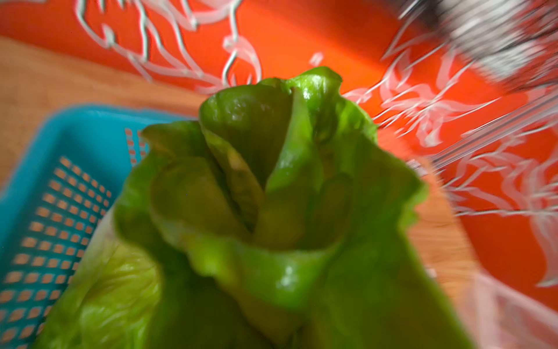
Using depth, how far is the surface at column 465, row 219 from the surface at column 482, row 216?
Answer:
My estimate is 0.041 metres.
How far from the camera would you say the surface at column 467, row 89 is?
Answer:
It's about 0.441 metres away.
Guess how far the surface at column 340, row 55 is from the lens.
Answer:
0.357 metres or so.
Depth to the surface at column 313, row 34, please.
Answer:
About 0.323 metres.
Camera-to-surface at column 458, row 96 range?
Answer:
It's about 0.456 metres away.
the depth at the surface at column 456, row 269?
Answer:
About 0.460 metres from the camera.
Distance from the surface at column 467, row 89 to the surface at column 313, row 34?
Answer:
0.387 metres
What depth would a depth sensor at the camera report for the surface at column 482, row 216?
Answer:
0.568 metres, roughly.
